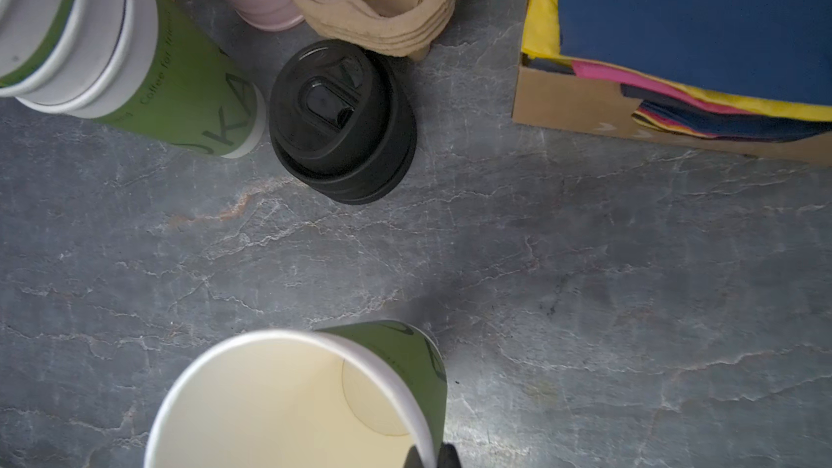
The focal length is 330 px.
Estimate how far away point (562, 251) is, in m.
0.217
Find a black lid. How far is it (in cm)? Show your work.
Position in the image: (330, 99)
Opposite edges: (286, 152), (372, 62)
Span in pixels = √((372 - 286)² + (152 - 62)²) = 124 px
True span ≈ 7.0 cm
Depth = focal length × true span / span in pixels = 330 × 7.0 / 124 = 18.6 cm
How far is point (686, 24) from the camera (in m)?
0.158
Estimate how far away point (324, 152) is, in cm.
19.2
